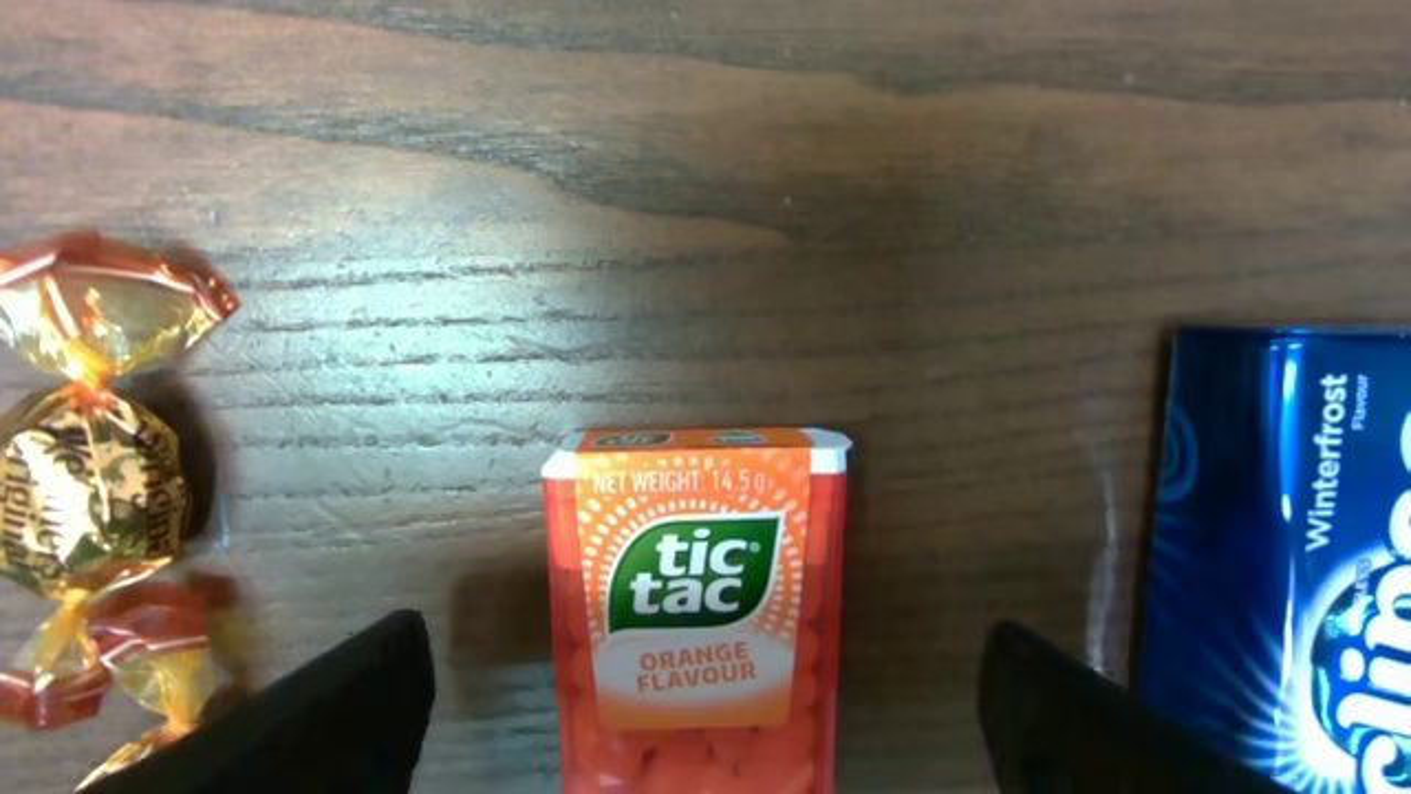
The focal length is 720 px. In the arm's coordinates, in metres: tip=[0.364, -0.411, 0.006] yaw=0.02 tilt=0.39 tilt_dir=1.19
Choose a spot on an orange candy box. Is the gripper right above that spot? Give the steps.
Orange candy box: pixel (695, 642)
Where the gripper would land: (691, 663)
Error right in the picture ≈ -0.001 m
Error up in the picture ≈ 0.006 m
Picture right, in the arm's axes = (cos(yaw), sin(yaw)) = (cos(0.02), sin(0.02)) = (1.000, 0.020)
Picture up, in the arm's axes = (-sin(yaw), cos(yaw)) = (-0.020, 1.000)
Move = error right * picture right + error up * picture up = -0.001 * (1.000, 0.020) + 0.006 * (-0.020, 1.000) = (-0.001, 0.006) m
New position = tip + move = (0.364, -0.411) + (-0.001, 0.006) = (0.363, -0.405) m
Distance to move = sqrt((-0.001)^2 + 0.006^2) = 0.006 m
Lined up (within 0.02 m)? 0.006 < 0.02, so yes
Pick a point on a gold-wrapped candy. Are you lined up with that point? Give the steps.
Gold-wrapped candy: pixel (89, 486)
Where the gripper would land: (691, 663)
Error right in the picture ≈ -0.077 m
Error up in the picture ≈ 0.025 m
Picture right, in the arm's axes = (cos(yaw), sin(yaw)) = (cos(0.02), sin(0.02)) = (1.000, 0.020)
Picture up, in the arm's axes = (-sin(yaw), cos(yaw)) = (-0.020, 1.000)
Move = error right * picture right + error up * picture up = -0.077 * (1.000, 0.020) + 0.025 * (-0.020, 1.000) = (-0.077, 0.023) m
New position = tip + move = (0.364, -0.411) + (-0.077, 0.023) = (0.287, -0.388) m
Distance to move = sqrt((-0.077)^2 + 0.023^2) = 0.080 m
Lined up (within 0.02 m)? 0.080 >= 0.02, so no
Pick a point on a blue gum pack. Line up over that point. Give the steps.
Blue gum pack: pixel (1290, 554)
Where the gripper would land: (691, 663)
Error right in the picture ≈ 0.069 m
Error up in the picture ≈ 0.019 m
Picture right, in the arm's axes = (cos(yaw), sin(yaw)) = (cos(0.02), sin(0.02)) = (1.000, 0.020)
Picture up, in the arm's axes = (-sin(yaw), cos(yaw)) = (-0.020, 1.000)
Move = error right * picture right + error up * picture up = 0.069 * (1.000, 0.020) + 0.019 * (-0.020, 1.000) = (0.069, 0.020) m
New position = tip + move = (0.364, -0.411) + (0.069, 0.020) = (0.433, -0.391) m
Distance to move = sqrt(0.069^2 + 0.020^2) = 0.072 m
Lined up to begin with (within 0.02 m)? 0.072 >= 0.02, so no
